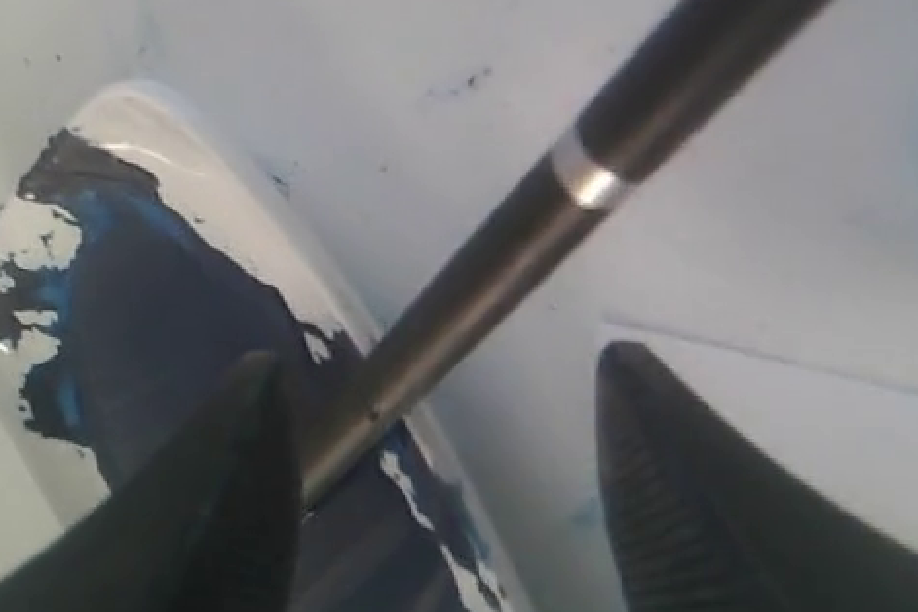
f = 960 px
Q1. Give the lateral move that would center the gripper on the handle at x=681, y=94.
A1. Right 2.3 centimeters.

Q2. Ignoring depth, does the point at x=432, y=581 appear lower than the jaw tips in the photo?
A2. Yes.

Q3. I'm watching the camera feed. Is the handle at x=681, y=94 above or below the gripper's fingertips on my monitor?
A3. Above.

